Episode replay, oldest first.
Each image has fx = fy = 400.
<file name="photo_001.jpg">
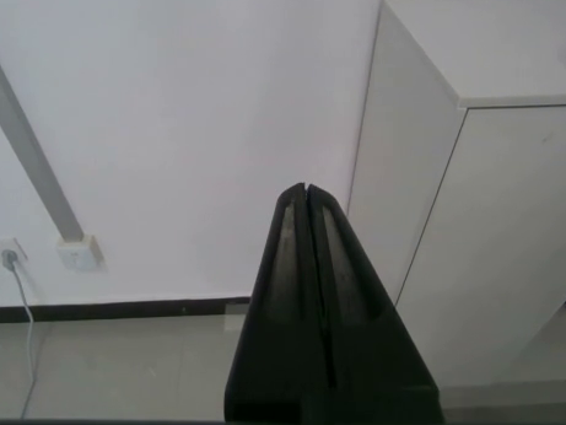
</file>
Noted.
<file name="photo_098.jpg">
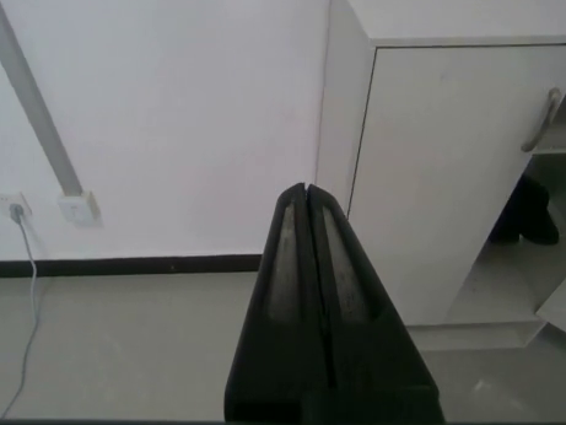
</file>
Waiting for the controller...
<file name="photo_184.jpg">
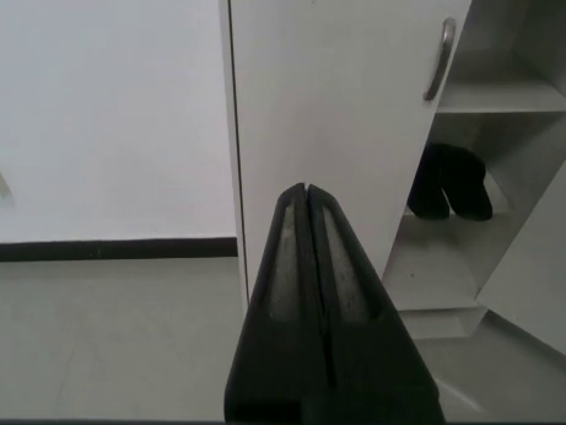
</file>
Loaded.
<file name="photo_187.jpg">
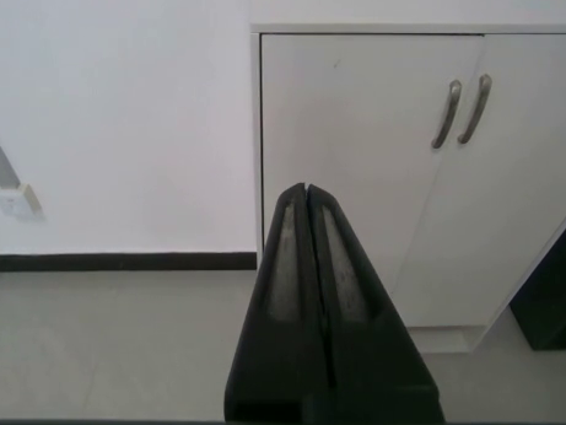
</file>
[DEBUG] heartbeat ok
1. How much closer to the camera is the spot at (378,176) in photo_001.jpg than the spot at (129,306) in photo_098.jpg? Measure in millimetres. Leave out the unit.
490
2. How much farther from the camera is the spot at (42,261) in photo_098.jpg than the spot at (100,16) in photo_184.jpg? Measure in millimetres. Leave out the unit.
437
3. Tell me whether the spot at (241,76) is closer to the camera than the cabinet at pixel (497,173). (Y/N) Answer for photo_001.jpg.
N.
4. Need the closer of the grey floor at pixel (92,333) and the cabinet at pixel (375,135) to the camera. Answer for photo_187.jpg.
cabinet
